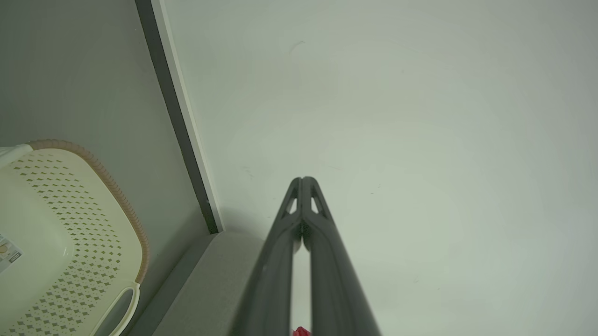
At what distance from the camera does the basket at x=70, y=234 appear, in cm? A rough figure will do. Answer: 36 centimeters
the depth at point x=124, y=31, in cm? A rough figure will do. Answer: 44 centimeters
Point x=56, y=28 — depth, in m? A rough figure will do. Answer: 0.33 meters
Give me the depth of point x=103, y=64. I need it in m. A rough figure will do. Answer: 0.41 meters
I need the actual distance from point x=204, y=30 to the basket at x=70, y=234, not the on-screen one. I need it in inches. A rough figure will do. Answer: 17 inches
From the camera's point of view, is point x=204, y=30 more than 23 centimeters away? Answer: yep
